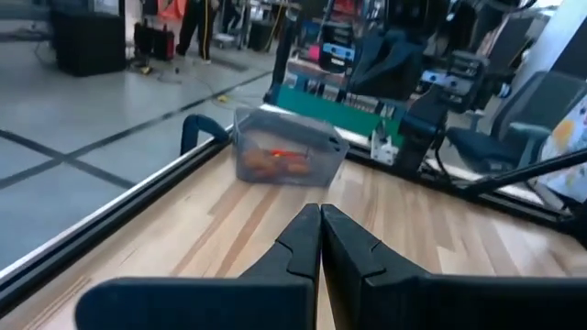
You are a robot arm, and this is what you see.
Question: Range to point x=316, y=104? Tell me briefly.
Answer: 161.4 cm from the camera.

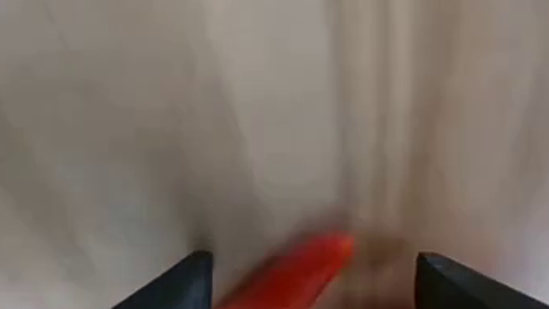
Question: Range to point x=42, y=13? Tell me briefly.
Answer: 7.3 cm from the camera.

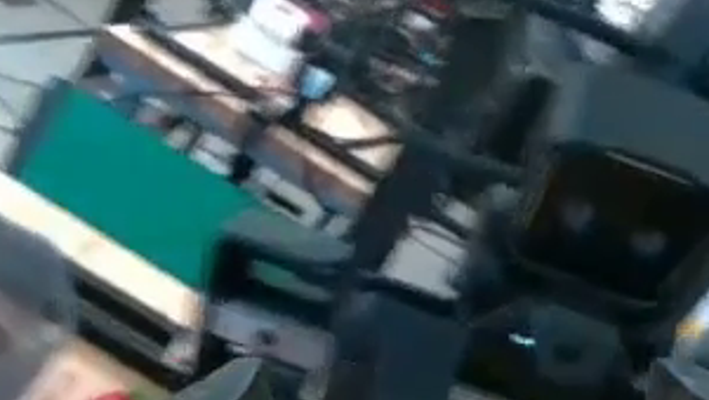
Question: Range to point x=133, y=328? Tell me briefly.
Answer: 67.8 cm from the camera.

